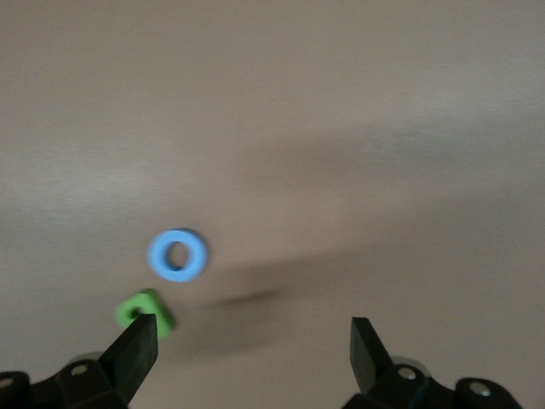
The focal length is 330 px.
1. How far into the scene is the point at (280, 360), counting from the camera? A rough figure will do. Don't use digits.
Twenty-two centimetres
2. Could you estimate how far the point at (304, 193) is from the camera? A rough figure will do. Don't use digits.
Twenty-one centimetres
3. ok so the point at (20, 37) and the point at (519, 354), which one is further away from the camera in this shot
The point at (519, 354)
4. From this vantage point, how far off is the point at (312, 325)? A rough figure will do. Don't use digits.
Twenty-two centimetres
